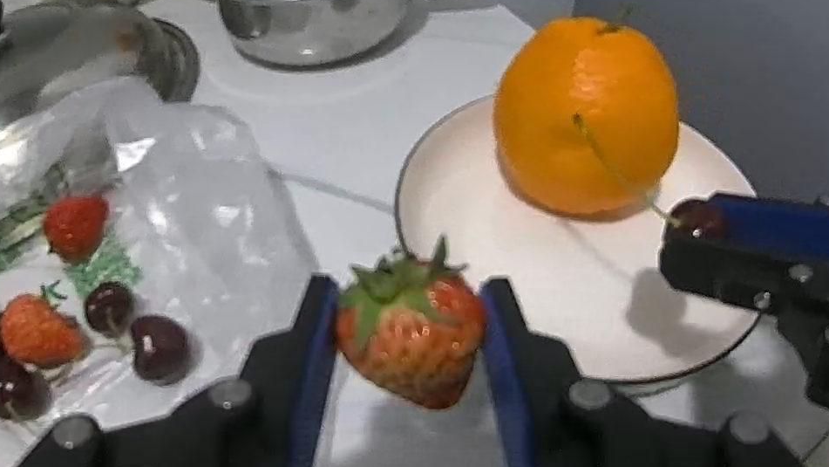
Suppose the strawberry at pixel (411, 341) were placed in the orange at pixel (585, 117)'s spot. Would it appear smaller in the camera image than it does now?
a) no
b) yes
b
Numbering the items starting from the image's left edge, which gets number 1, the strawberry at pixel (411, 341) or the orange at pixel (585, 117)?
a) the orange
b) the strawberry
b
After applying np.flipud to the image, which would appear lower, the strawberry at pixel (411, 341) or the orange at pixel (585, 117)?
a) the strawberry
b) the orange
b
A lid slides in horizontally and hides the orange at pixel (585, 117) only after hiding the strawberry at pixel (411, 341). From which side of the image does it enter: right or left?
a) left
b) right
a
